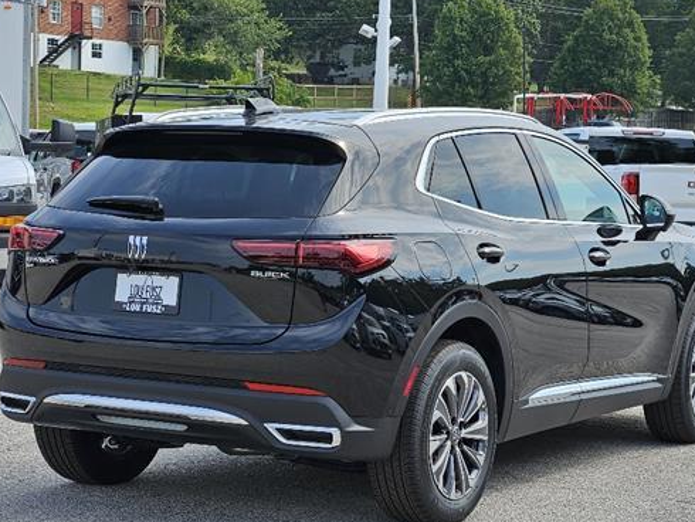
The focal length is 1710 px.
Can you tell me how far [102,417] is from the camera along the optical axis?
268 inches

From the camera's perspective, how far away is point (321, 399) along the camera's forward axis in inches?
254

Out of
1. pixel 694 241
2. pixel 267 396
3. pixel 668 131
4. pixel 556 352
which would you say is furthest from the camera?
pixel 668 131

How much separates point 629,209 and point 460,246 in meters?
1.95

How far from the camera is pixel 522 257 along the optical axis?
7505mm

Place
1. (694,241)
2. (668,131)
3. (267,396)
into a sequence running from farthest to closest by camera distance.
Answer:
(668,131)
(694,241)
(267,396)

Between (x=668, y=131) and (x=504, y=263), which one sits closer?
(x=504, y=263)

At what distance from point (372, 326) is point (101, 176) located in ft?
4.82

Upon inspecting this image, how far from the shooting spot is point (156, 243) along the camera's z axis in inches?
264

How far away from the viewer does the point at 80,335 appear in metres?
6.85

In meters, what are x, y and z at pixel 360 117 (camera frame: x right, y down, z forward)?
(0.06, -0.62, 7.32)

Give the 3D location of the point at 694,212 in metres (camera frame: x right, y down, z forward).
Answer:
(4.07, -0.57, 19.97)

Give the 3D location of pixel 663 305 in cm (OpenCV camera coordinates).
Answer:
(161, 23, 867)

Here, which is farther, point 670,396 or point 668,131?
point 668,131

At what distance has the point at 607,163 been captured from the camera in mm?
22649

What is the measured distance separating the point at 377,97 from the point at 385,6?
2070 millimetres

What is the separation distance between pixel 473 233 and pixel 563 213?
0.97m

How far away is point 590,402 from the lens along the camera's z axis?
8.04 meters

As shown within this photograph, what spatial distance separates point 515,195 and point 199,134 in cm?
155

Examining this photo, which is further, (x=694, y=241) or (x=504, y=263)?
(x=694, y=241)

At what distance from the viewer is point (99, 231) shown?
6905 mm

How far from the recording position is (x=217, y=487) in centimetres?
787

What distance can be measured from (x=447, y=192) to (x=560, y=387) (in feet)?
3.74
